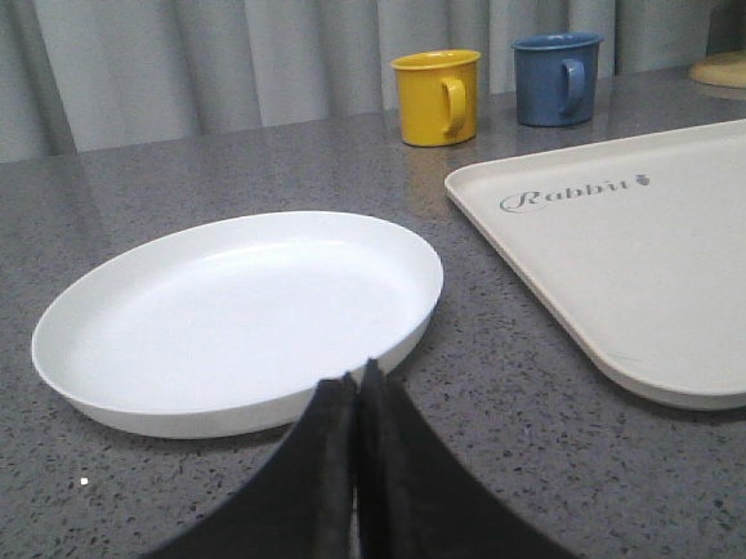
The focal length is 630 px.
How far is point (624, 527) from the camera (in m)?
0.179
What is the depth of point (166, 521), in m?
0.201
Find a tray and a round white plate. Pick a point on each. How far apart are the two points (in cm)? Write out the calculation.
Tray: pixel (639, 237), depth ≈ 33.9 cm
Round white plate: pixel (204, 334), depth ≈ 30.4 cm
Difference across the image ≈ 22.9 cm
Depth difference = 33.9 - 30.4 = 3.5 cm
Straight-line distance = √(difference across the image² + depth difference²) = √(22.9² + 3.5²) = 23.2 cm
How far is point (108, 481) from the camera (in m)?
0.221
